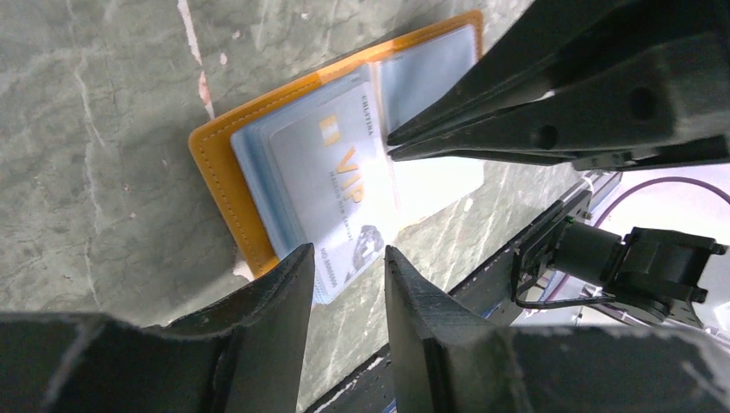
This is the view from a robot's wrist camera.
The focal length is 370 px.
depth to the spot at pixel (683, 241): 34.7 centimeters
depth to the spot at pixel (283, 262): 12.0 centimeters
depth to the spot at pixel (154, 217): 12.4 centimeters
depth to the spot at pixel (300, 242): 15.2 centimeters
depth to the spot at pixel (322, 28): 14.5 centimeters
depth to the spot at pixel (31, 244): 10.3 centimeters
